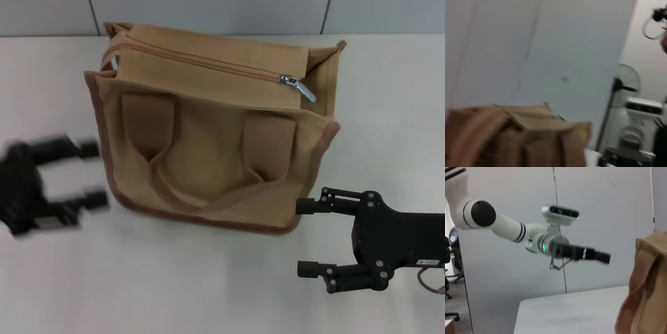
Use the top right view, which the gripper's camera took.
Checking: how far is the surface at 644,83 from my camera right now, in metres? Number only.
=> 2.432
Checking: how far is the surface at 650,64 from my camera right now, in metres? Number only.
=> 2.408
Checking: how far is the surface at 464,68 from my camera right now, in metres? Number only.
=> 0.598
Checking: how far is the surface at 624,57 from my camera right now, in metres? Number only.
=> 2.469
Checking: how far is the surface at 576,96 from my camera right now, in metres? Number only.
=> 0.934
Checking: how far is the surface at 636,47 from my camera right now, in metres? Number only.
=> 2.427
